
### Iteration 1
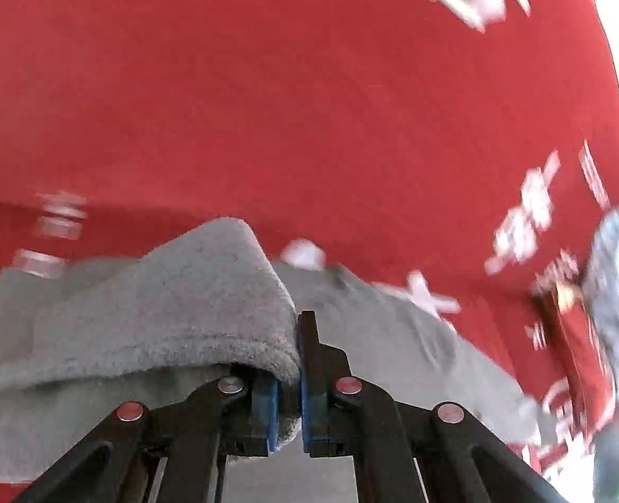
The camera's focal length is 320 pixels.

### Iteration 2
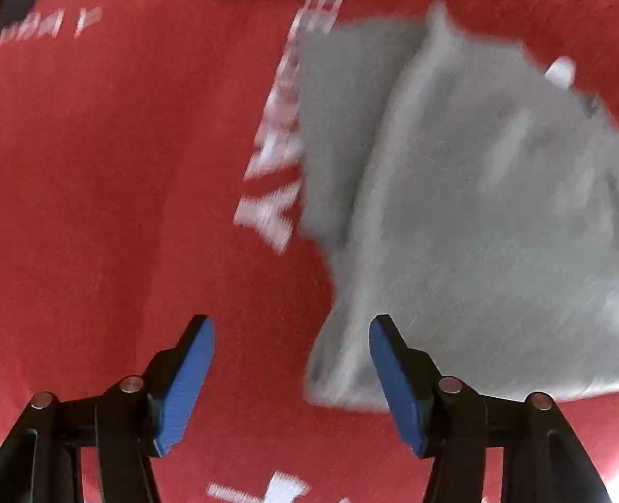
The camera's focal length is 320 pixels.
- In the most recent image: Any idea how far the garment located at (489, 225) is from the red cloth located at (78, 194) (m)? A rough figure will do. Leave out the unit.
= 0.27
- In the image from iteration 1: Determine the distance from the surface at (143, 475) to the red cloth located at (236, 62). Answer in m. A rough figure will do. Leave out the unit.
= 0.22
